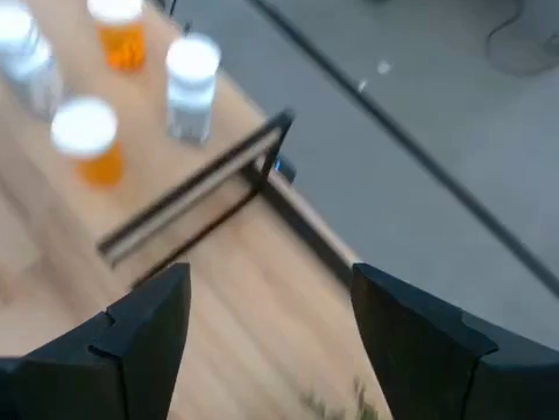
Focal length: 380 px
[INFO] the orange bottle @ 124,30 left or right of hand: left
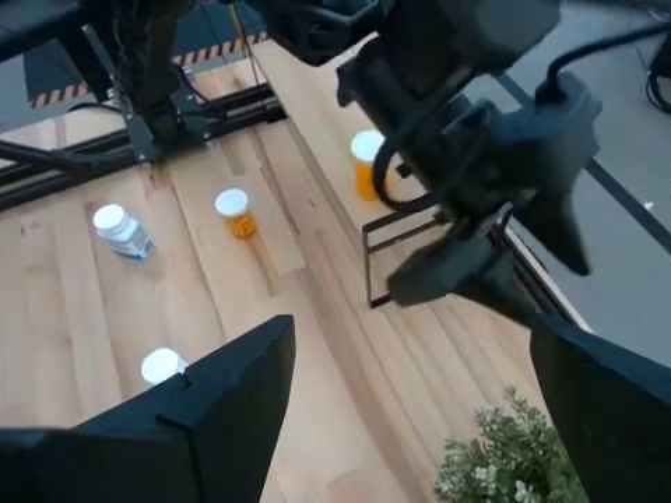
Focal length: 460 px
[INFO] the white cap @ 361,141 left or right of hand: left
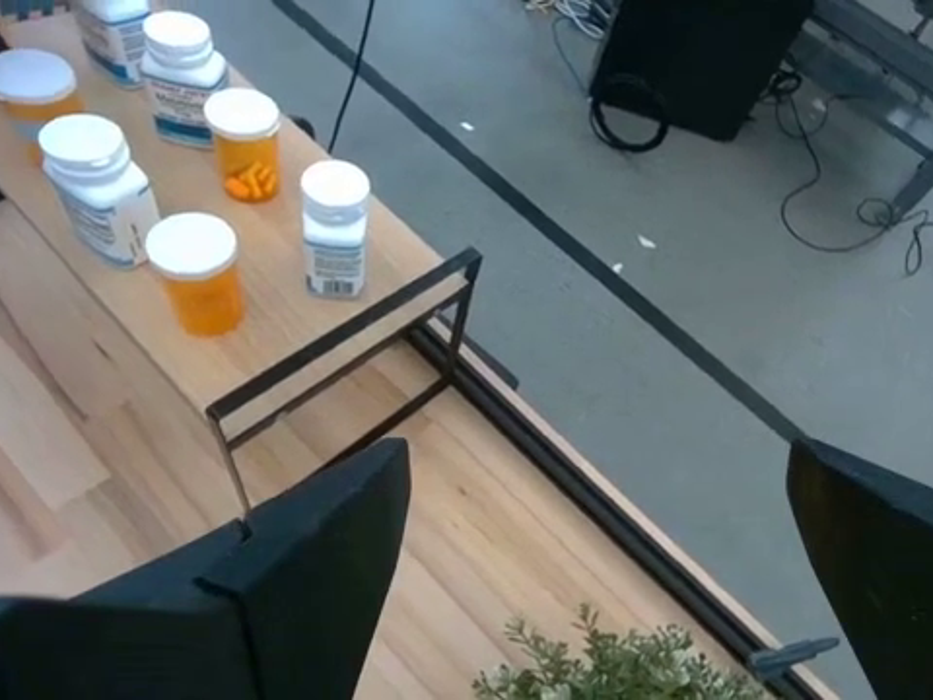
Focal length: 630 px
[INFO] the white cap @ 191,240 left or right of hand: left
